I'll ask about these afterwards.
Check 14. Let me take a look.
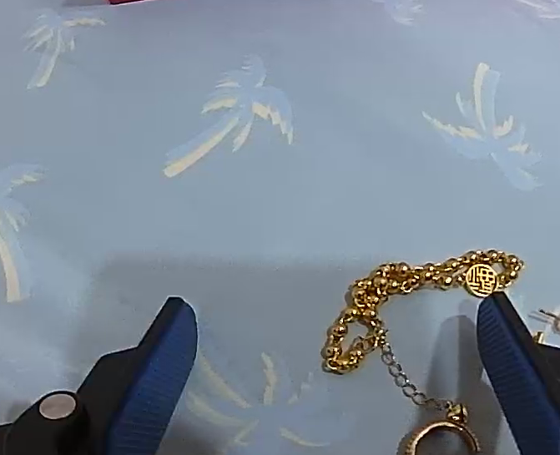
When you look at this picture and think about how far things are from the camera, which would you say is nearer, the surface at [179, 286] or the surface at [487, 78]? In this photo, of the surface at [179, 286] and the surface at [487, 78], the one closer to the camera is the surface at [179, 286].
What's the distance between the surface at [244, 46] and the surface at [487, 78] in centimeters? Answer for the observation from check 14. From the surface at [244, 46] to the surface at [487, 78] it is 9.5 cm.
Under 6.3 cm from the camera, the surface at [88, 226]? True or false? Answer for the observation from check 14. False
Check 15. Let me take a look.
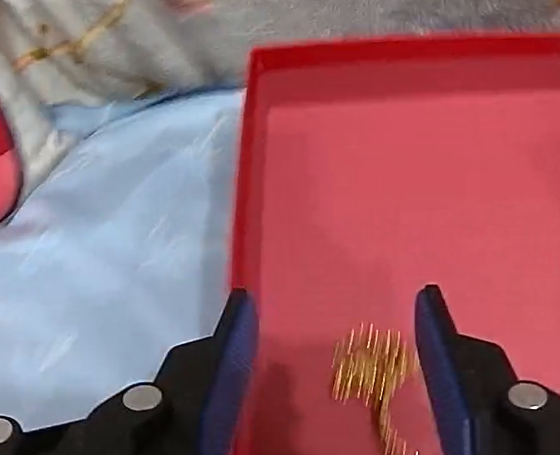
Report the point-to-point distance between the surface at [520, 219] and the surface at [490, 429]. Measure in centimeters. The segment joining the surface at [520, 219] and the surface at [490, 429] has a length of 19.7 cm.
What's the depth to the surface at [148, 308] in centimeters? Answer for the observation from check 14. From the look of it, the surface at [148, 308] is 13.3 cm from the camera.
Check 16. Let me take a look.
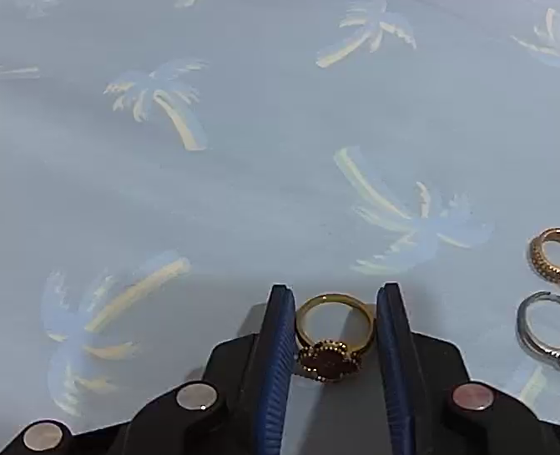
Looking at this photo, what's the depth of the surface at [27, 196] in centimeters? The surface at [27, 196] sits 16.0 cm from the camera.
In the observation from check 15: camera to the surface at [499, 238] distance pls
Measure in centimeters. The distance between the camera and the surface at [499, 238] comes out to 24.2 cm.
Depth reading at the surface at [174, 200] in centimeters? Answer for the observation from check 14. Relative to the camera, the surface at [174, 200] sits at a depth of 15.2 cm.
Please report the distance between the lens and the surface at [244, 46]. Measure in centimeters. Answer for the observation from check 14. Relative to the camera, the surface at [244, 46] sits at a depth of 19.1 cm.
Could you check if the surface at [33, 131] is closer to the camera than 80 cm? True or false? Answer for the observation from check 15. True
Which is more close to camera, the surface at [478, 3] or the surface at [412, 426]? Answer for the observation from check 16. In the comparison between the surface at [478, 3] and the surface at [412, 426], the closer to the camera is the surface at [412, 426].
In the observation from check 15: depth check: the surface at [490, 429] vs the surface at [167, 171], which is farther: Of the surface at [490, 429] and the surface at [167, 171], the more remote from the camera is the surface at [167, 171].
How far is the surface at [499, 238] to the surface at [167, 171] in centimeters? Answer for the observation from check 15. The actual distance between the surface at [499, 238] and the surface at [167, 171] is close to 19.3 cm.
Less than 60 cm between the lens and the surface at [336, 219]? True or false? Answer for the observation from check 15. True
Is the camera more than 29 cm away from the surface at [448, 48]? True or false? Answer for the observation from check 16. False
